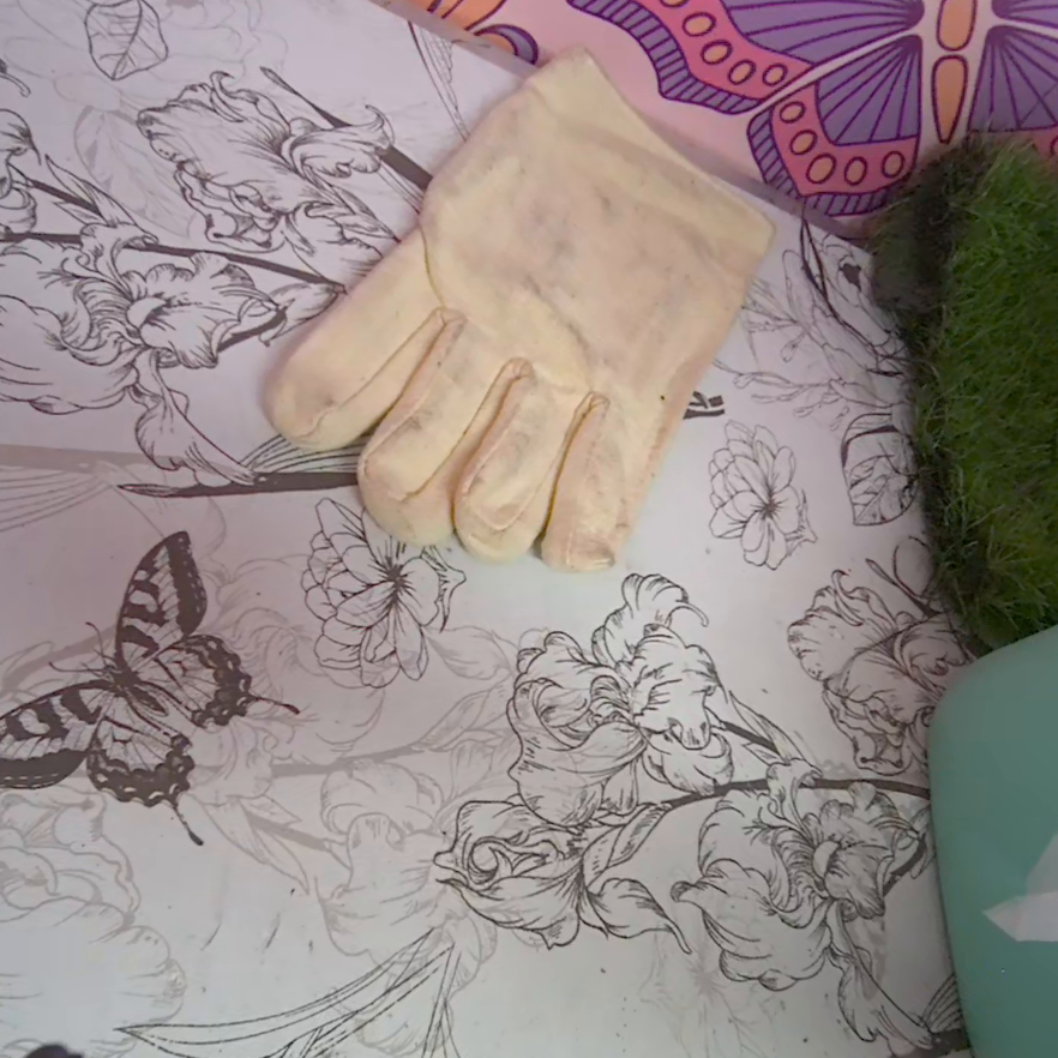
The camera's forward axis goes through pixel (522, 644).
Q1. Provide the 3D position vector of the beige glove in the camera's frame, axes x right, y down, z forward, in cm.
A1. (1.3, -11.0, 31.8)

